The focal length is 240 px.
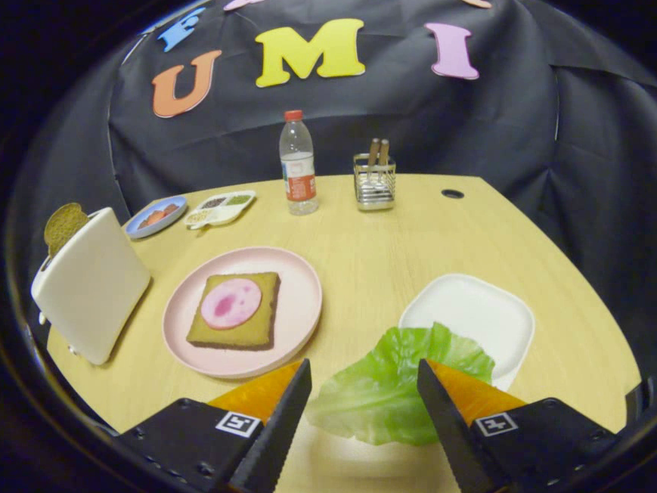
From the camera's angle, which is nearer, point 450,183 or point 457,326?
point 457,326

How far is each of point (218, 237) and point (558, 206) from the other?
102.7cm

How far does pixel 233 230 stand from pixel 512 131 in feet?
3.046

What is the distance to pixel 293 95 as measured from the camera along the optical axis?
0.641 meters

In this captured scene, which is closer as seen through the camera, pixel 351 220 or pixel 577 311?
pixel 577 311

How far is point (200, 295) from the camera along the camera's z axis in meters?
0.296

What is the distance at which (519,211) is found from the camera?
431mm

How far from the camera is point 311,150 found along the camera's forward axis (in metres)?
0.422

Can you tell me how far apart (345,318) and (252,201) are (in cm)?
46.4

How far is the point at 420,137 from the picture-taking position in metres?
0.699

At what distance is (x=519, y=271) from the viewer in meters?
0.269

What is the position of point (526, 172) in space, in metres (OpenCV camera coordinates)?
(0.705, -0.336, 0.633)

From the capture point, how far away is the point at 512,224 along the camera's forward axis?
0.382 meters

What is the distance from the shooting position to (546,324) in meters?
0.181

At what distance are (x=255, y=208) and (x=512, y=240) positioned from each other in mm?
544

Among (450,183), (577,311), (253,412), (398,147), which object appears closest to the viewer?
(253,412)

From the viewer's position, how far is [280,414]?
0.079 meters

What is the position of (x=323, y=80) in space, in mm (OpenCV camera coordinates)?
(-52, -612, 606)

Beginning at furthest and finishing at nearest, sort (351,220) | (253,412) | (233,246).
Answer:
(351,220) → (233,246) → (253,412)

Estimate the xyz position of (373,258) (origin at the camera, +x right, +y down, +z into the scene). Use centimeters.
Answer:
(6.4, 1.9, 34.4)

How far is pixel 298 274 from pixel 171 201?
1.957 ft

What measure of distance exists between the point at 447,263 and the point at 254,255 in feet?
0.904

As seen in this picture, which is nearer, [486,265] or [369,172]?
[486,265]
